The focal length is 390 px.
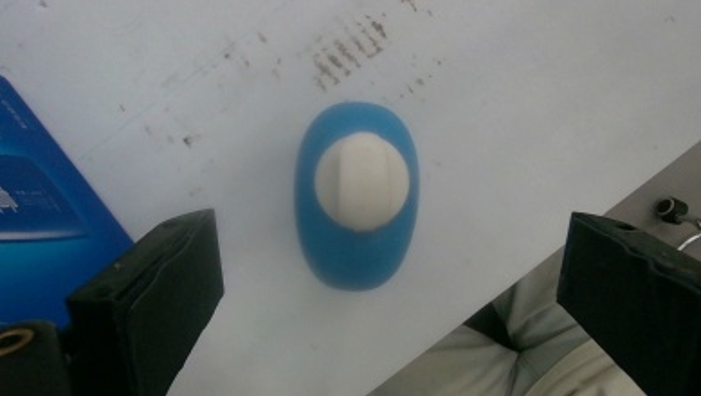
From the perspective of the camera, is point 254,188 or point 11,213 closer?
point 11,213

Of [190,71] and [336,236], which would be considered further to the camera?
[190,71]

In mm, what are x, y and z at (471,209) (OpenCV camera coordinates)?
(101, 10, 328)

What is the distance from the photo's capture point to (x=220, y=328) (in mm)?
319

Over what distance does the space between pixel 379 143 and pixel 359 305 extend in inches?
8.85

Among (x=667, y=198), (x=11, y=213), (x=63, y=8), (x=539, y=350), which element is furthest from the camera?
(x=667, y=198)

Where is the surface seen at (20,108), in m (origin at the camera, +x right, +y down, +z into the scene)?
(-0.252, -0.068, 0.296)

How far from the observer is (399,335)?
12.87 inches

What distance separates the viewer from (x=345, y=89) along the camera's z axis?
32.1 cm

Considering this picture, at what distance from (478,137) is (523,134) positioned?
39 millimetres

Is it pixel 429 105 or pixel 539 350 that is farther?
pixel 539 350

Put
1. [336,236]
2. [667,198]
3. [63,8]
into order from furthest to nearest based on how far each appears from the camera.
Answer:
1. [667,198]
2. [63,8]
3. [336,236]

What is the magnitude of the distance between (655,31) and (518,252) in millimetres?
222

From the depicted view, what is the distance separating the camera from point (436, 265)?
1.073 ft

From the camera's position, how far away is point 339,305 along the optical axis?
1.064 ft

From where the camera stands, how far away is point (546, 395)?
41.8cm

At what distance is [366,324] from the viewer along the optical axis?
0.325m

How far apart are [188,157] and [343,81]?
0.460 ft

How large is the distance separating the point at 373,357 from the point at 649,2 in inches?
14.95

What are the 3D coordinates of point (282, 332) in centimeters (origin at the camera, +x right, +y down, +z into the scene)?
(-5.7, 11.1, 32.2)

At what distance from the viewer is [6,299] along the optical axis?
0.606 ft

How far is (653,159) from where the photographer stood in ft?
1.092

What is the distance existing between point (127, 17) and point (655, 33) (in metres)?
0.438
